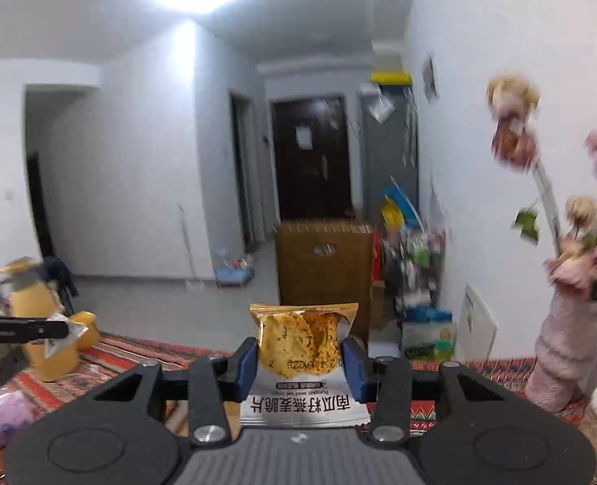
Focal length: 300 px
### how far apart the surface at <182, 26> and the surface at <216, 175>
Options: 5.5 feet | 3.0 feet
5.5 feet

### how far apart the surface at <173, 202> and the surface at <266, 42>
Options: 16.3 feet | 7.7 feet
7.7 feet

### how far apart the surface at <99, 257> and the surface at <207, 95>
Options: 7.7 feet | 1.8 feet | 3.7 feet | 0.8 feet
7.7 feet

